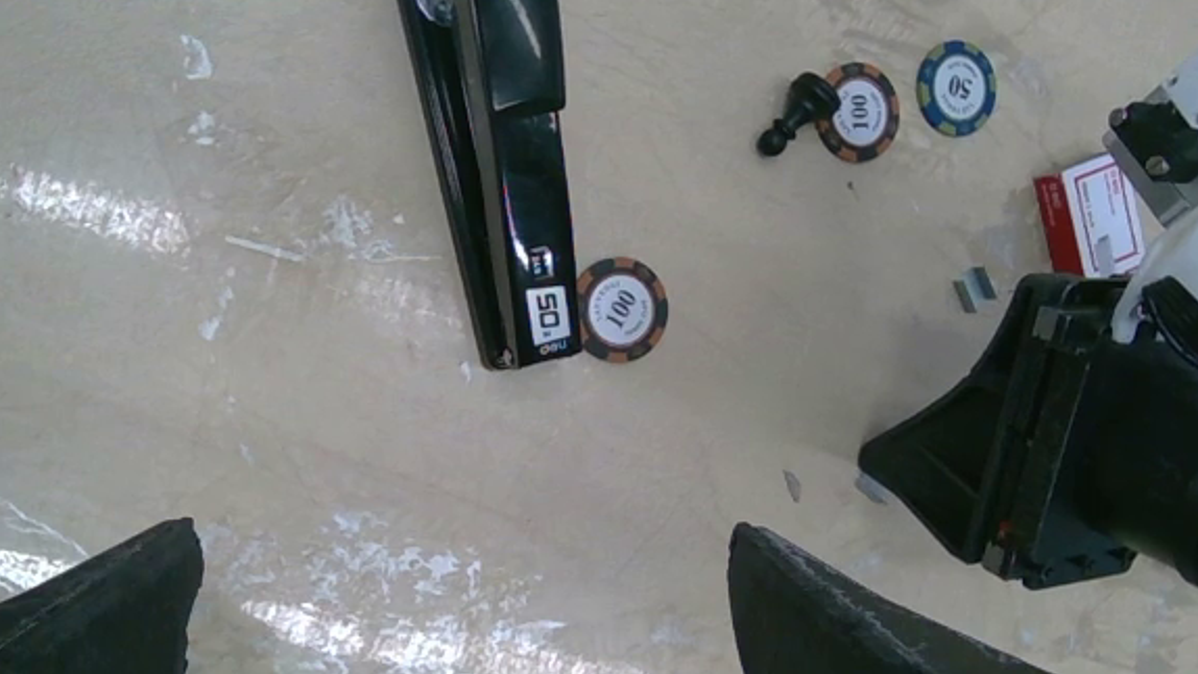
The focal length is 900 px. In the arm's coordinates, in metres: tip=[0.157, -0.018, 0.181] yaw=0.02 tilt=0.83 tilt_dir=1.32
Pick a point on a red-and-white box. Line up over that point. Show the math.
Red-and-white box: pixel (1092, 218)
Spot straight below the gripper: (346, 438)
Gap right in the picture ≈ 0.321 m
Gap up in the picture ≈ 0.090 m
Picture right, in the arm's axes = (cos(yaw), sin(yaw)) = (cos(0.02), sin(0.02)) = (1.000, 0.020)
Picture up, in the arm's axes = (-sin(yaw), cos(yaw)) = (-0.020, 1.000)
Move = gap right * picture right + gap up * picture up = 0.321 * (1.000, 0.020) + 0.090 * (-0.020, 1.000) = (0.319, 0.096) m
Target = tip + move = (0.157, -0.018) + (0.319, 0.096) = (0.476, 0.078) m
Length of the move = sqrt(0.319^2 + 0.096^2) = 0.333 m
Already lined up (within 0.02 m)? 0.333 >= 0.02, so no
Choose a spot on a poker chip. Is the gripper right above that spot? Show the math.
Poker chip: pixel (625, 307)
Spot straight below the gripper: (346, 438)
Gap right in the picture ≈ 0.104 m
Gap up in the picture ≈ 0.047 m
Picture right, in the arm's axes = (cos(yaw), sin(yaw)) = (cos(0.02), sin(0.02)) = (1.000, 0.020)
Picture up, in the arm's axes = (-sin(yaw), cos(yaw)) = (-0.020, 1.000)
Move = gap right * picture right + gap up * picture up = 0.104 * (1.000, 0.020) + 0.047 * (-0.020, 1.000) = (0.103, 0.049) m
Target = tip + move = (0.157, -0.018) + (0.103, 0.049) = (0.260, 0.031) m
Length of the move = sqrt(0.103^2 + 0.049^2) = 0.114 m
Lined up (within 0.02 m)? 0.114 >= 0.02, so no
